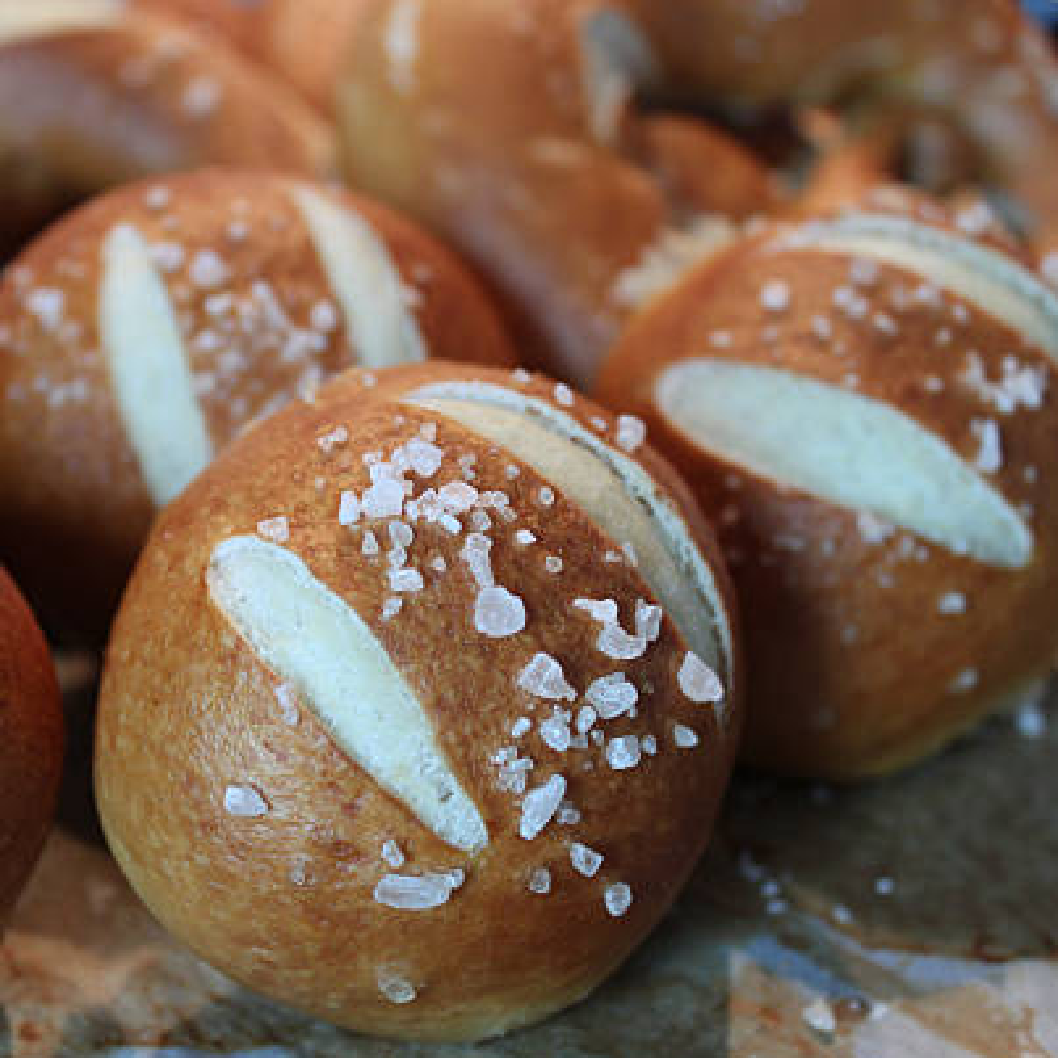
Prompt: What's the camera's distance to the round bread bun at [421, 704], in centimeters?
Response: 21.5 cm

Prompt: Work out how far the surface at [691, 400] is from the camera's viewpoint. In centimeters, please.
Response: 26.9 cm

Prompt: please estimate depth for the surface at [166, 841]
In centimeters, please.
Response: 22.6 cm

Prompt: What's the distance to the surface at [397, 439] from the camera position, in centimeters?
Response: 22.8 cm

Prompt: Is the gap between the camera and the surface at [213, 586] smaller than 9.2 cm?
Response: No

